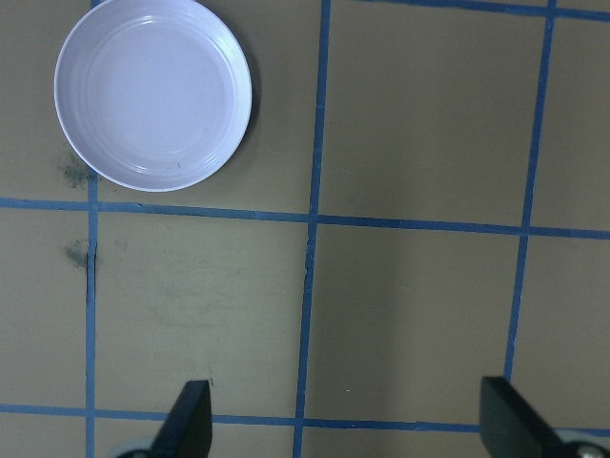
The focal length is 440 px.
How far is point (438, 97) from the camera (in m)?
0.48
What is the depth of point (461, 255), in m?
0.50
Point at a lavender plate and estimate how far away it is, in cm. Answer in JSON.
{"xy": [152, 91], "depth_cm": 46.7}
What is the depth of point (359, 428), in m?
0.52
